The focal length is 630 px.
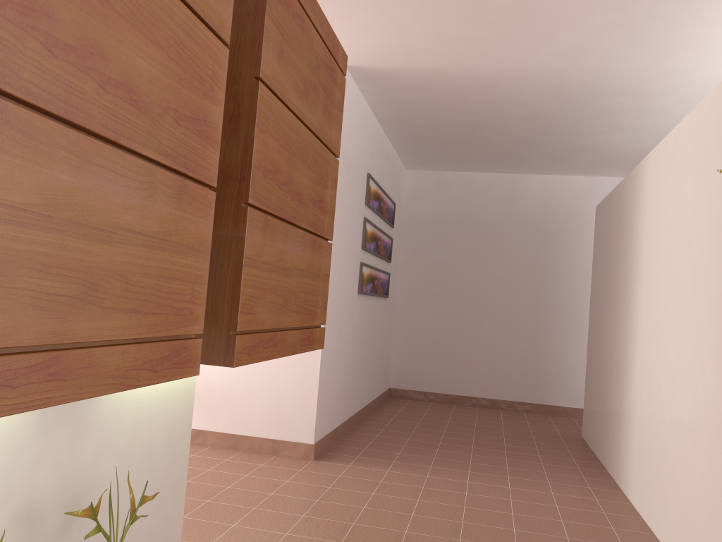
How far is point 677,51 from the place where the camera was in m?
3.41

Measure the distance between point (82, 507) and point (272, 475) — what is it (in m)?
1.92

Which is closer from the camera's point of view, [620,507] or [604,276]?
[620,507]

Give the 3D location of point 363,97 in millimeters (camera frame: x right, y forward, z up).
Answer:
(18, 4578, 1267)

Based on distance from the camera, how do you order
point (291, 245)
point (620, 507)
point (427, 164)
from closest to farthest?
point (291, 245) < point (620, 507) < point (427, 164)

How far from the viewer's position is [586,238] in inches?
256

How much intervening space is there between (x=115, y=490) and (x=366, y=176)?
3469 mm

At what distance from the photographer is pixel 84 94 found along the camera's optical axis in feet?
3.21

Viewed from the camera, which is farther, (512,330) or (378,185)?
(512,330)

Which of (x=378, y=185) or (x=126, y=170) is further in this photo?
(x=378, y=185)

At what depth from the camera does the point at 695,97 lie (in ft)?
13.4

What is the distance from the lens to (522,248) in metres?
6.62

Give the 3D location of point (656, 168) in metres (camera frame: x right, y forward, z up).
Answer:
(1.64, 3.47, 0.57)

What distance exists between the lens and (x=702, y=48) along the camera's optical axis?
3.35 meters

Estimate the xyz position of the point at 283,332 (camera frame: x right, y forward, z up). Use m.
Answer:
(-0.25, 2.01, -0.20)

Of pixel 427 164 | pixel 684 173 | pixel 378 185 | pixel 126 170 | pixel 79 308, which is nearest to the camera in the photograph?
pixel 79 308

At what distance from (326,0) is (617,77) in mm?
1888

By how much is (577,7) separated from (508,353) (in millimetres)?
4179

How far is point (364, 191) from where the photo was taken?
4.85 meters

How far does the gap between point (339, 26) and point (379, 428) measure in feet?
10.1

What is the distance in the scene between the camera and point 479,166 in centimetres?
647

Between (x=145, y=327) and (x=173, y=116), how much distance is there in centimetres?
42

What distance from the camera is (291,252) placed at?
203cm
